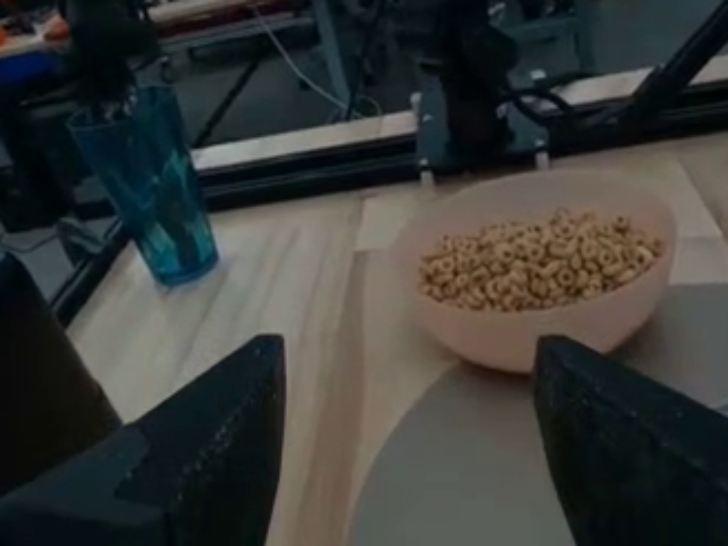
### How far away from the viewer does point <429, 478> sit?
Roughly 39.2 cm.

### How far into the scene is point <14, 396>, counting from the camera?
Roughly 35.0 cm.

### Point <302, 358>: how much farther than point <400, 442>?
Roughly 8.9 cm.

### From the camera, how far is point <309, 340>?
Roughly 51.9 cm.

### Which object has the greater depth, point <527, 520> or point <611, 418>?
Point <527, 520>.

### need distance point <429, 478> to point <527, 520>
Roughly 5.8 cm.

